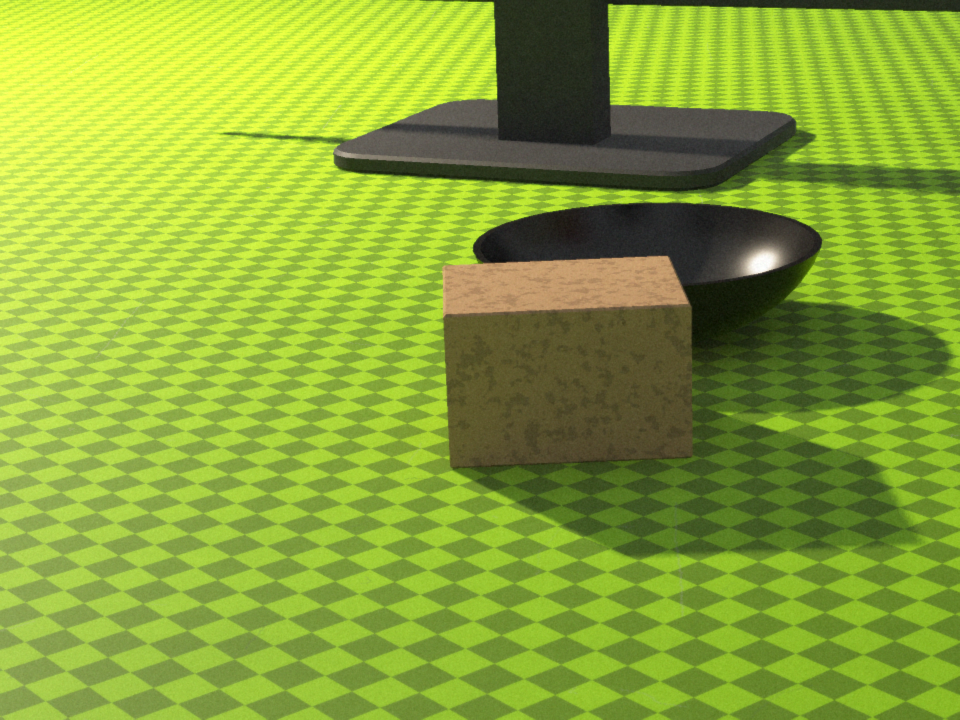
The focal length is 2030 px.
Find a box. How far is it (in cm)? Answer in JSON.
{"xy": [567, 362], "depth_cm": 63.0}
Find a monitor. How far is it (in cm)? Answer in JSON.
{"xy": [573, 111], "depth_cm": 107.2}
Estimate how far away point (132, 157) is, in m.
1.140
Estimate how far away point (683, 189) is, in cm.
100.3
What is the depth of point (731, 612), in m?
0.529
